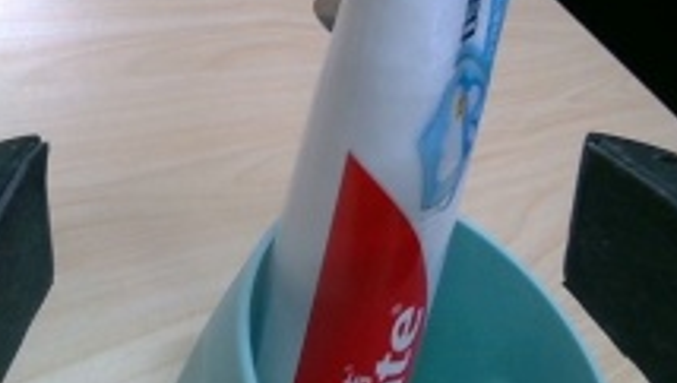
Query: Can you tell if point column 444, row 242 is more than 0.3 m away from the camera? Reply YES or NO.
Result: NO
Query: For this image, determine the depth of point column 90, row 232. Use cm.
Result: 23.7
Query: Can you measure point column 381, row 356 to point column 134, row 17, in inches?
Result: 9.6
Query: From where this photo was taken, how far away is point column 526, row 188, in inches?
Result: 15.3
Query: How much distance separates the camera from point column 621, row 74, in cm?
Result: 54.6
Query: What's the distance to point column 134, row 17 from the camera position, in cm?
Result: 32.0
